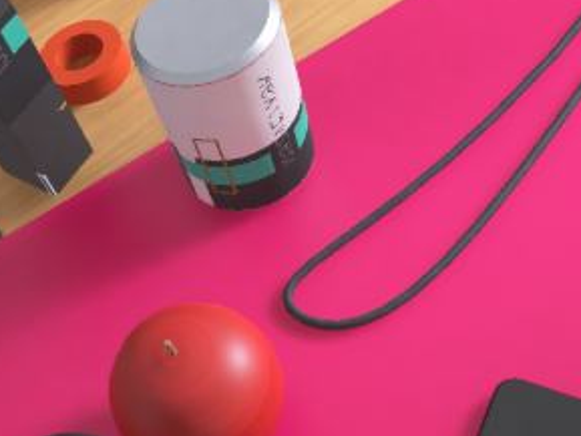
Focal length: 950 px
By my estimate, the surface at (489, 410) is 42.4 centimetres from the camera.
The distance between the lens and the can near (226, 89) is 43.5 centimetres.
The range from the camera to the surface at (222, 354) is 39.4 centimetres.
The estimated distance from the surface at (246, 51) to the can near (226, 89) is 2.0 centimetres.
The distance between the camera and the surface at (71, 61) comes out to 60.9 centimetres.
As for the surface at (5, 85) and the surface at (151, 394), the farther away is the surface at (5, 85).
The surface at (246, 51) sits 43.1 centimetres from the camera.
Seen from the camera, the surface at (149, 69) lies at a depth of 43.8 centimetres.
